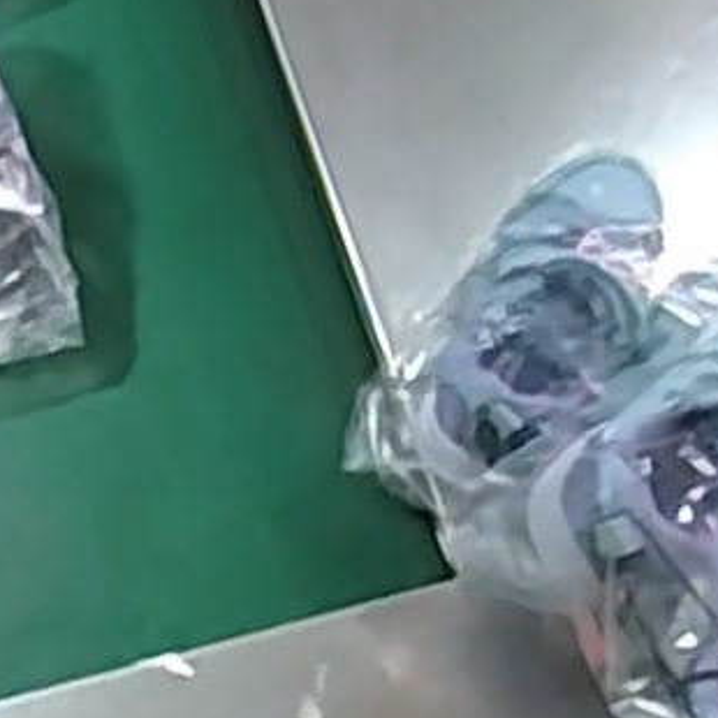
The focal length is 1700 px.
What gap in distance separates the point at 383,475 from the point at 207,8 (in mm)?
287

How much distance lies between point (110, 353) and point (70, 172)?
0.347 ft

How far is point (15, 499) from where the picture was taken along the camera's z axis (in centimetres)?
73.7

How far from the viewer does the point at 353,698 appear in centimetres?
67.6

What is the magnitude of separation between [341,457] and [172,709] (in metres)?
0.137

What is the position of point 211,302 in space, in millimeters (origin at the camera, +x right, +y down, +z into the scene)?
(-69, -26, 796)

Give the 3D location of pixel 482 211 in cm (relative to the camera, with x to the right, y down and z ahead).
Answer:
(6.0, -7.1, 83.0)

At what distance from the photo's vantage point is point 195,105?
33.94 inches

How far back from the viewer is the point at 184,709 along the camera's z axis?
26.44 inches

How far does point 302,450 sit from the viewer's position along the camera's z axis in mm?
748

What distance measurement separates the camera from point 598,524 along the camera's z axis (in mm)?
569

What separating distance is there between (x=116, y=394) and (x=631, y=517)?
0.283 metres

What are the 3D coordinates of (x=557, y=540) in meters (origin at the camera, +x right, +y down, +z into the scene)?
(0.071, 0.065, 0.606)

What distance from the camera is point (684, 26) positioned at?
845 mm

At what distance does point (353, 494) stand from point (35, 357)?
15.6cm

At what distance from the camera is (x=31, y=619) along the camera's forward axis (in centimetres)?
71.2

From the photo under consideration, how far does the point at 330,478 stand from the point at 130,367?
0.349ft

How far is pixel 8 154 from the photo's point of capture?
742mm
